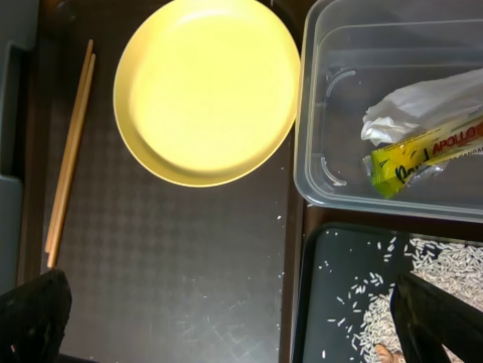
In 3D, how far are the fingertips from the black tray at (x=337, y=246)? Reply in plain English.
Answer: About 0.219 meters.
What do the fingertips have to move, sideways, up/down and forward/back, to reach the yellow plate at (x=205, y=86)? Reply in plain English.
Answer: 0.022 meters left, 0.021 meters up and 0.262 meters forward to get there.
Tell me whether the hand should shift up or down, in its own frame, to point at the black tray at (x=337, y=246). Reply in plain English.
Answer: For pointing at the black tray at (x=337, y=246), the required vertical shift in the tool frame is down.
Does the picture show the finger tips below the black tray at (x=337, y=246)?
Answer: Yes.
